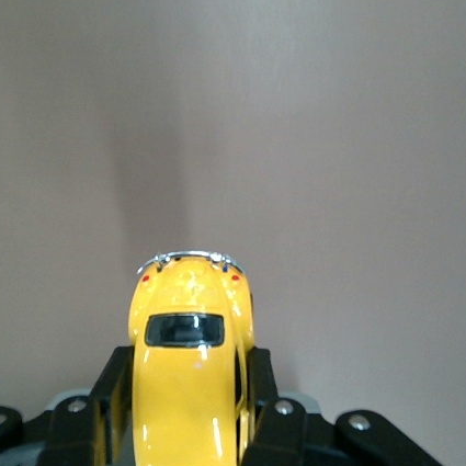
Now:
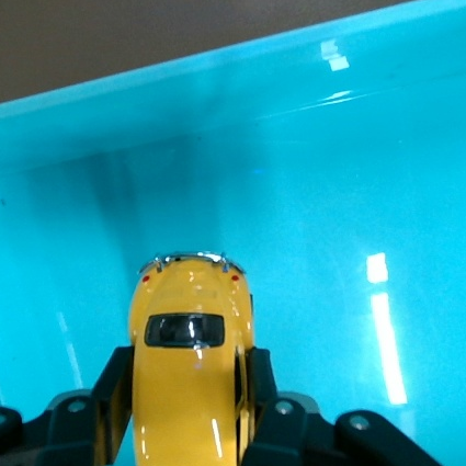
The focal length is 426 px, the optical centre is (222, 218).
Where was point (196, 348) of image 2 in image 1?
moved
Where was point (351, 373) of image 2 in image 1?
out of view
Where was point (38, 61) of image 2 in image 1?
hidden
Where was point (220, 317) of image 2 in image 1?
moved
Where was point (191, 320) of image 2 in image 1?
moved
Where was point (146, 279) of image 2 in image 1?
moved
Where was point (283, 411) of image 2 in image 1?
on the gripper
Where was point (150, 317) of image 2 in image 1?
moved
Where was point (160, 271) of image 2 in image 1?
moved
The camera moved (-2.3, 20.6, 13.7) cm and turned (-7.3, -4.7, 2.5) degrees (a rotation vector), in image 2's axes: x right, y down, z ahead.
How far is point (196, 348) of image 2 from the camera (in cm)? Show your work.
Same point in image 1: it moved, so can't triangulate
Depth ≈ 13.8 cm
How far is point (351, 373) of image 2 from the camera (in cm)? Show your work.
Same point in image 1: out of view, so can't triangulate
Depth ≈ 22.9 cm
